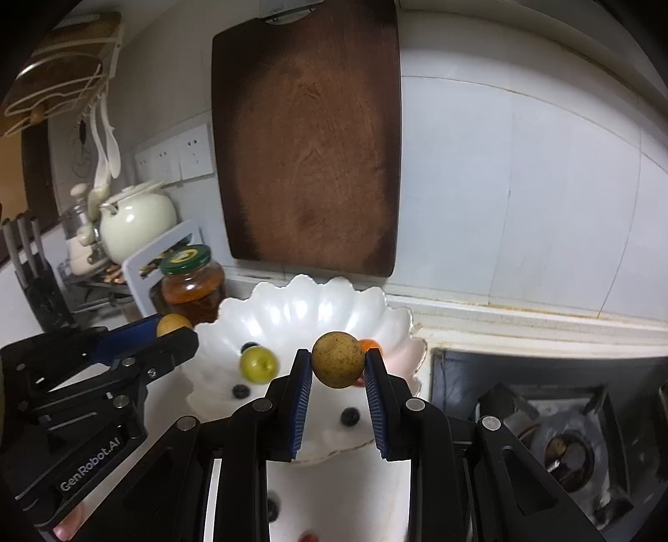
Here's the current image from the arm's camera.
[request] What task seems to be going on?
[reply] A gripper is moving a round, brownish-yellow fruit at a white bowl with other fruit in it.
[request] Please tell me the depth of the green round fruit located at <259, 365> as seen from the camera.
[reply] 28.1 centimetres
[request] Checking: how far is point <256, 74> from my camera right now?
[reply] 23.7 centimetres
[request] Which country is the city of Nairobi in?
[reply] Nairobi is in Kenya.
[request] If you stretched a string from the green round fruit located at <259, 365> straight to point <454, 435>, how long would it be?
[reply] 25.5 centimetres
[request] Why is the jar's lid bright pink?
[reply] It isn't pink; the lid is green.
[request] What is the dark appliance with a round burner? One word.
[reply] Stove
